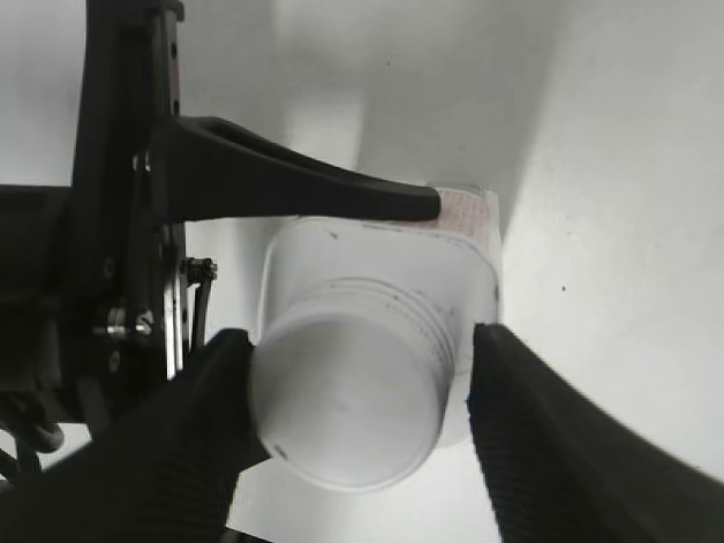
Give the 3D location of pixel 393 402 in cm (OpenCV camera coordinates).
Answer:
(0.6, 2.5, 10.8)

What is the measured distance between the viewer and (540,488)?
0.275ft

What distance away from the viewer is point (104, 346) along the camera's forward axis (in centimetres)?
14.4

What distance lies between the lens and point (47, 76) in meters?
0.241

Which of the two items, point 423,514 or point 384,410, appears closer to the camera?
point 384,410

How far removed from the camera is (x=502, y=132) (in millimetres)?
201

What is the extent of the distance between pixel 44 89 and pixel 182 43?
0.071m

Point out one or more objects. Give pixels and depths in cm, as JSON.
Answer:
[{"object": "cap", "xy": [348, 410], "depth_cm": 11.1}]

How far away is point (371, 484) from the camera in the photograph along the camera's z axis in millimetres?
114

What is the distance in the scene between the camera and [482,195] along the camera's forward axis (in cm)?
20.0

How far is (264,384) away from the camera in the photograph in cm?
11.3

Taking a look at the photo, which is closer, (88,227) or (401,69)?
(88,227)

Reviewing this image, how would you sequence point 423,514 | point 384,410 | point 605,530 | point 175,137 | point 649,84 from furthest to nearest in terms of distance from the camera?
point 423,514
point 649,84
point 175,137
point 384,410
point 605,530

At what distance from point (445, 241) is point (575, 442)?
0.062 meters

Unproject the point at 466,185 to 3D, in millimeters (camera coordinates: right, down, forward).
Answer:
(39, -33, 211)

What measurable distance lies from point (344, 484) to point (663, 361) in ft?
0.515

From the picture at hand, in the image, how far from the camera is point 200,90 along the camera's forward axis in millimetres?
225

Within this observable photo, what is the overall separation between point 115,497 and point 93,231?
3.54 inches
